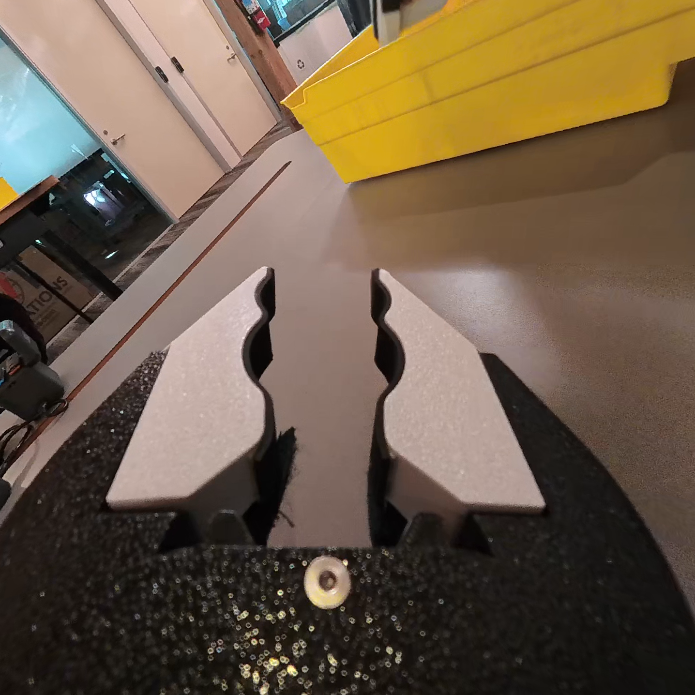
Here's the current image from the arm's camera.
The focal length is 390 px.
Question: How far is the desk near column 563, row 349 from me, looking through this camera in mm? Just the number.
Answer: 171

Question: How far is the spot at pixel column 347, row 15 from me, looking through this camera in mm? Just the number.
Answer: 3707

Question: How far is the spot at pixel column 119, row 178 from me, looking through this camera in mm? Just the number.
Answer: 3536

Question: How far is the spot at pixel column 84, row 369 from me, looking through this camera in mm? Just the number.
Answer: 444

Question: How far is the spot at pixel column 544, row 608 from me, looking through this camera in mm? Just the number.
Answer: 53

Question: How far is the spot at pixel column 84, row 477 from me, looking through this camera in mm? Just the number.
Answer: 65

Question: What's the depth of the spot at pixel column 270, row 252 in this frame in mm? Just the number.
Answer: 397

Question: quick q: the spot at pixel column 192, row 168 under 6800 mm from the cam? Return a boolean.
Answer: true

